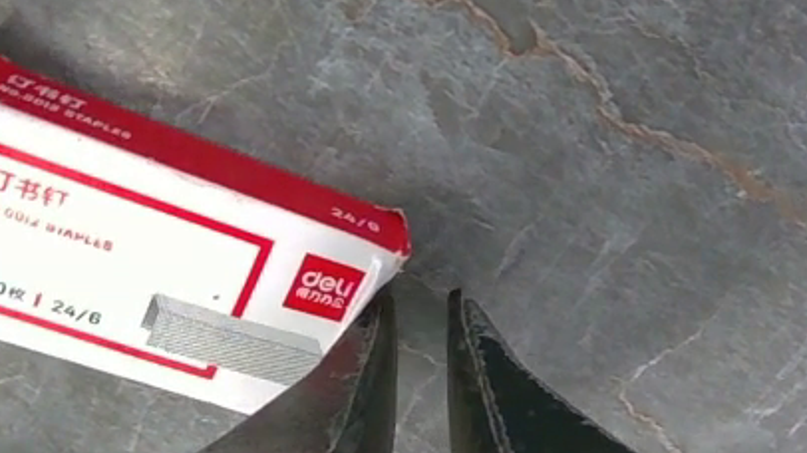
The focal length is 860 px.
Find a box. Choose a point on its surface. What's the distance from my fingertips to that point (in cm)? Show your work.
Where the fingertips would meet: pixel (417, 316), depth ≈ 15.0 cm
Box: pixel (118, 247), depth ≈ 12.4 cm
Forward = object depth − fingertip depth = 12.4 − 15.0 = -2.6 cm
Right of the fingertips ≈ -4.3 cm
Down from the fingertips ≈ -1.3 cm
Total distance = √(forward² + right² + down²) = √((-2.6)² + (-4.3)² + (-1.3)²) = 5.2 cm
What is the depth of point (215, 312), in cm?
13.1
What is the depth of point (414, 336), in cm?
15.5
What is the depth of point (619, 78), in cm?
13.9
